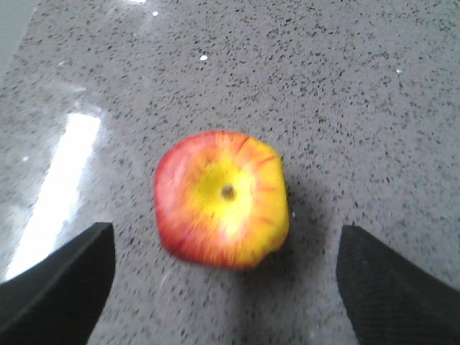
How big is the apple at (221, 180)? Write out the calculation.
Actual span: about 6.1 cm
Opposite edges: (221, 131), (221, 267)
Span in the image = 267 - 131 = 136 px
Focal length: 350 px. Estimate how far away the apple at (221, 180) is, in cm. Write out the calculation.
Depth = focal length * actual span / span in the image = 350 * 6.1 / 136 = 15.7 cm
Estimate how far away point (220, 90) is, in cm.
24.1
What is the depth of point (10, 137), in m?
0.23
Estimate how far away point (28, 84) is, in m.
0.24
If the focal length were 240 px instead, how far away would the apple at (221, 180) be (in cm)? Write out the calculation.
Depth = focal length * actual span / span in the image = 240 * 6.1 / 136 = 10.8 cm
